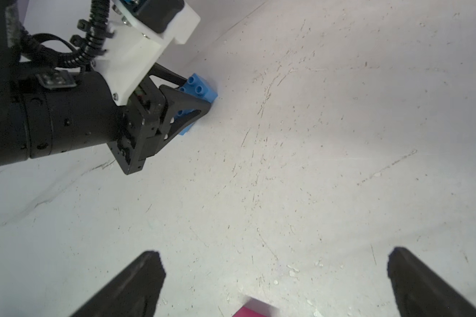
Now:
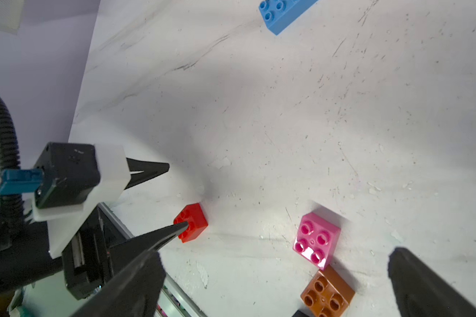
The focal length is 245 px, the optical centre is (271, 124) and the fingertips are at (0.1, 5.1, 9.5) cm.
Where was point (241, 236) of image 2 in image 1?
out of view
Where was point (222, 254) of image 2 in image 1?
out of view
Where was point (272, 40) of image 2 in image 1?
[186, 133]
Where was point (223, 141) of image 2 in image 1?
[149, 242]
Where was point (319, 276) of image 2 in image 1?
out of view
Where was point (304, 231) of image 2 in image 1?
out of view
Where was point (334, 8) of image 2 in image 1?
[237, 102]
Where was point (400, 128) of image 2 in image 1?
[304, 208]
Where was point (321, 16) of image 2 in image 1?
[227, 110]
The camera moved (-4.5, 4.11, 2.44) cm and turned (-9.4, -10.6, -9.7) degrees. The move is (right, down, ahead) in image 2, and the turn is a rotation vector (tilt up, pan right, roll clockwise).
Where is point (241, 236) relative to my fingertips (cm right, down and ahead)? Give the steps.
In image 1: out of view, so can't triangulate
Estimated depth ~ 28.4 cm
Right of the camera ~ -3.4 cm
Down from the camera ~ 12.2 cm
From the fingertips = (right, down, depth) - fingertips = (-3.4, 12.2, 28.4) - (0.1, 5.1, 9.5) = (-3.5, 7.1, 18.9) cm
Between the fingers? no
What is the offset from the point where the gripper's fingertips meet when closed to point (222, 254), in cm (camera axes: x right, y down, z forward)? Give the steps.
In image 1: out of view, so can't triangulate
Estimated depth ~ 29.5 cm
Right of the camera ~ -5.9 cm
Down from the camera ~ 14.6 cm
From the fingertips = (right, down, depth) - fingertips = (-5.9, 14.6, 29.5) - (0.1, 5.1, 9.5) = (-6.0, 9.5, 20.0) cm
Between the fingers? no
